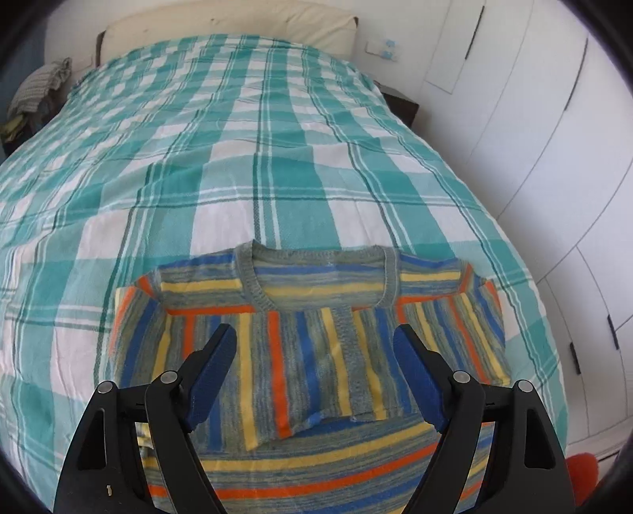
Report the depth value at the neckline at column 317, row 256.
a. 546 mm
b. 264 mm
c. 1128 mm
b
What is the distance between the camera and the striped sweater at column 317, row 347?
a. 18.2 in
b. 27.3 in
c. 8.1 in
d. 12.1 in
c
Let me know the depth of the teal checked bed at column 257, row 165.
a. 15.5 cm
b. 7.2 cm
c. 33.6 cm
c
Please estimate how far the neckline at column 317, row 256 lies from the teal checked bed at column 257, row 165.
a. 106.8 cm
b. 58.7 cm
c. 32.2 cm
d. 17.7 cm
d
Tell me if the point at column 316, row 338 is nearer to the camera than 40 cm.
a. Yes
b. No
a
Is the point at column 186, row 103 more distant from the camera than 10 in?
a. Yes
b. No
a
